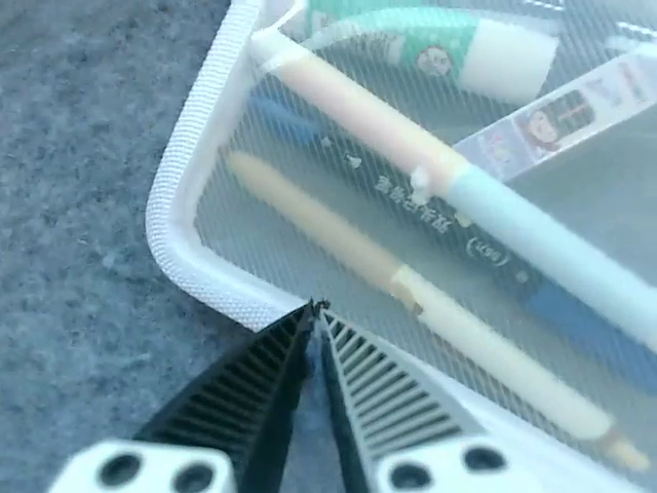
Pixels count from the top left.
Question: Give me the range from the camera to the surface at <402, 437>. Use millimetres.
Answer: ~86mm

Question: ok so the surface at <144, 329> and the surface at <646, 416>, which one is further away from the camera in this shot
Answer: the surface at <144, 329>

Question: Report the depth value at the cream pen @ <411, 292>. Use millimetres.
Answer: ~136mm

Question: If you measured straight from the surface at <258, 409> to the cream pen @ <411, 292> with a ruler, what would you get, in millimetres?
Answer: ~60mm

Question: What's the depth of the surface at <276, 297> in this frame, in millimetres?
Answer: ~144mm

Question: Depth of the surface at <10, 136> from the viewer, in millimetres?
Answer: ~174mm

